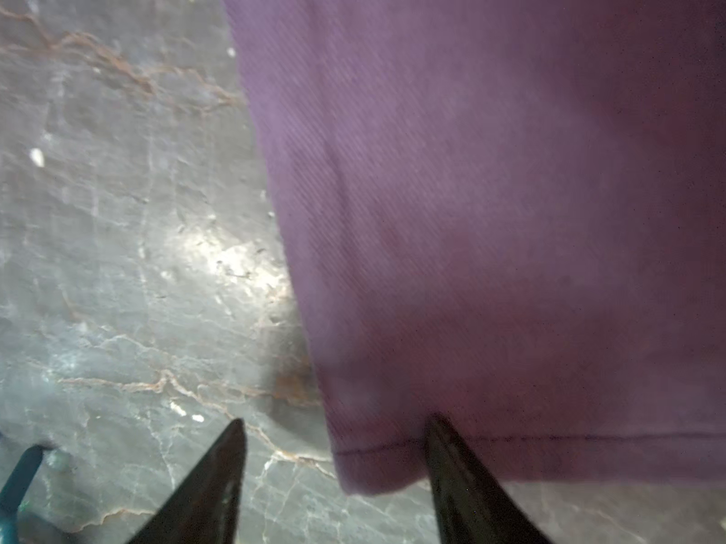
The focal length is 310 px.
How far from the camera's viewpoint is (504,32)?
6.9cm

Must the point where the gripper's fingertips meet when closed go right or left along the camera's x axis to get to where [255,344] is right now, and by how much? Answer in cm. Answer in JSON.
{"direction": "left", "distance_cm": 2.4}

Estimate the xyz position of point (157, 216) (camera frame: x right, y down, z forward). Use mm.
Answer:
(-62, -16, 86)

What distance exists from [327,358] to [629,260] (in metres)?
0.081

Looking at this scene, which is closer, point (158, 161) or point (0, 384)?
point (158, 161)

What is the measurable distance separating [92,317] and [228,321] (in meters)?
0.052

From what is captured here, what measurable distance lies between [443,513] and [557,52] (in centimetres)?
10.9

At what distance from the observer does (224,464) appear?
0.242 feet

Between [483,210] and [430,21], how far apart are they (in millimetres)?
42

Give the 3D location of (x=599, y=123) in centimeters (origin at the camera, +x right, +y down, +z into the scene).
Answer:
(5.2, -3.1, 7.4)

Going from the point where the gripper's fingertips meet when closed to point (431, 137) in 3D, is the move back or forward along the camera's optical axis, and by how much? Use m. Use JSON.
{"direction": "back", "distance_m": 0.019}

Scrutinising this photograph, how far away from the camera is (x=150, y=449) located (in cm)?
11.3

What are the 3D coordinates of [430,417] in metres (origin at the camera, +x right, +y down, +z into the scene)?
(0.020, 0.041, 0.096)

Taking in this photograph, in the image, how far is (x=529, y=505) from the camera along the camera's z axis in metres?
0.105

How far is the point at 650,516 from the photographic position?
103 millimetres

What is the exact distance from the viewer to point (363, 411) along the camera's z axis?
9.7cm

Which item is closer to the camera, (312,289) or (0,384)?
(312,289)

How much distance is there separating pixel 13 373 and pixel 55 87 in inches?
4.16

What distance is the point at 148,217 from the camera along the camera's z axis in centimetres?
8.6

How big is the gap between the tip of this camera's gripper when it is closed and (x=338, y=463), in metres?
0.013

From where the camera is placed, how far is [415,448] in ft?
0.330

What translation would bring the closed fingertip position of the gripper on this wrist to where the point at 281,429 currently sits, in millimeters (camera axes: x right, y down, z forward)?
(-18, 3, 10)

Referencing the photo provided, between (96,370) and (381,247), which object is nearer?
(381,247)

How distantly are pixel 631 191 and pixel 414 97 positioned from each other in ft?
0.179

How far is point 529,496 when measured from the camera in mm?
104
